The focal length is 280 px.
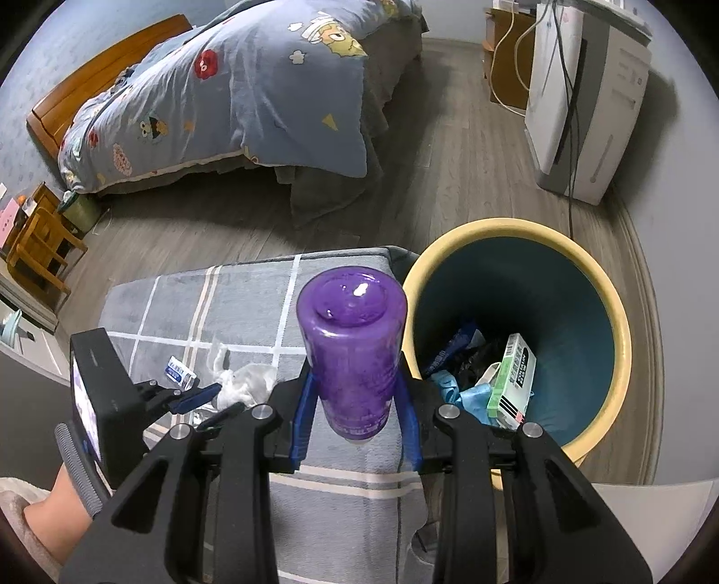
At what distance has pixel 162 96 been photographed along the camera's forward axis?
1.455 ft

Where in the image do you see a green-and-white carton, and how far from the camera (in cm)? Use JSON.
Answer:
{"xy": [512, 382], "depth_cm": 32.1}

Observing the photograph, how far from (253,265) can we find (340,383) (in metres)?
0.287

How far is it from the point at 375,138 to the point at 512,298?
751 mm

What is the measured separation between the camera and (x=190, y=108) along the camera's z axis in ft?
1.505

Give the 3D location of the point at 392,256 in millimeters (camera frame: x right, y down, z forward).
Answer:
(42, -45, 322)

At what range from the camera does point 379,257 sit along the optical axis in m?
0.307

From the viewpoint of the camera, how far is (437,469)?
0.064 metres

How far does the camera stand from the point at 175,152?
0.586 m

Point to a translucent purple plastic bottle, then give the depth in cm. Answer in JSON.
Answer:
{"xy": [353, 355], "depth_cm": 7.4}

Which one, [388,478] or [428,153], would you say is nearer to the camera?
[388,478]

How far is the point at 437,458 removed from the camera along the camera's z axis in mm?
63

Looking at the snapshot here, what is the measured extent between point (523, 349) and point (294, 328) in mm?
327

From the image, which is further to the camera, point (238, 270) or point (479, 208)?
point (479, 208)

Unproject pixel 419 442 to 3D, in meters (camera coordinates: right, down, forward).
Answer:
(0.018, 0.041, 0.068)

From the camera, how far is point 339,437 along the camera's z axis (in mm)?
223

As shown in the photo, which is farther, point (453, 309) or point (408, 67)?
point (408, 67)

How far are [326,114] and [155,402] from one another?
0.481m

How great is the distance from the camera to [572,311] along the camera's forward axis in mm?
271
